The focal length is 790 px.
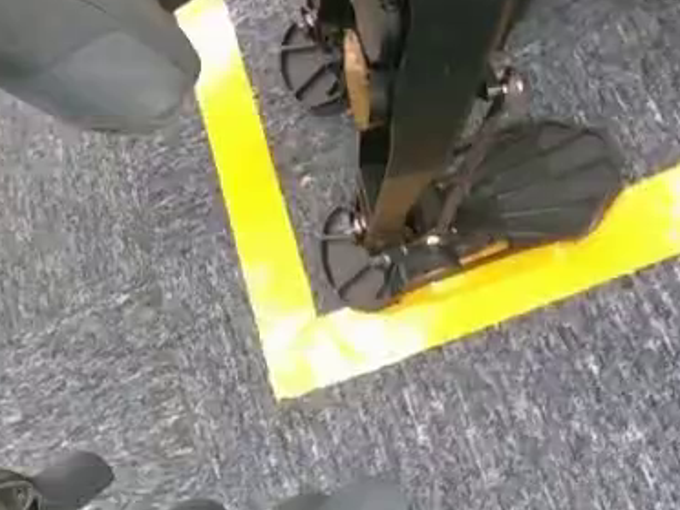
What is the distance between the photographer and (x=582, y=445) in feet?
1.997

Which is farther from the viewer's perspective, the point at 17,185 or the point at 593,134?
the point at 17,185

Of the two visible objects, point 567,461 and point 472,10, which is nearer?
point 472,10

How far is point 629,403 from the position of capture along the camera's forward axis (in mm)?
604

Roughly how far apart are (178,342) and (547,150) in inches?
14.83

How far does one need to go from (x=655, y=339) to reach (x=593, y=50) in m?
0.232

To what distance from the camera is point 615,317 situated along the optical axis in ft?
2.041

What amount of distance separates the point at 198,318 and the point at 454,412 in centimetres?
26.5

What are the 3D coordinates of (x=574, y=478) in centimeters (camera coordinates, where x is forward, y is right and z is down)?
(60.5, 16.6, 16.3)

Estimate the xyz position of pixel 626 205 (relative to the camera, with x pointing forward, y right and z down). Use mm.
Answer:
(637, 207, -35)

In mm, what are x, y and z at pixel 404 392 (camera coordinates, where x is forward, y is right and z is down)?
(670, 50, 114)

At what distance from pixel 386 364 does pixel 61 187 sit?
1.479ft

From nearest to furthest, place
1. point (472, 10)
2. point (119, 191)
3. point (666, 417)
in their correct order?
point (472, 10)
point (666, 417)
point (119, 191)

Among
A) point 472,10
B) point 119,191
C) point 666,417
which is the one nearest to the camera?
point 472,10

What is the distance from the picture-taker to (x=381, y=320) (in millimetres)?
694

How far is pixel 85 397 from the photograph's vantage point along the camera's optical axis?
31.61 inches

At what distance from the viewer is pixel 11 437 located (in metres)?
0.830

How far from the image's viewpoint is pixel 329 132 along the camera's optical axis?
76.2cm

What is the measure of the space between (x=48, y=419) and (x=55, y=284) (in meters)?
0.153

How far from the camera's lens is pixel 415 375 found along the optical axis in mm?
670

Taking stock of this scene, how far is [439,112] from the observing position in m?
0.444

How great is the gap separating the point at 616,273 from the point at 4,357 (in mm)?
640

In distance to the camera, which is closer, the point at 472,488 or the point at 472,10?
the point at 472,10
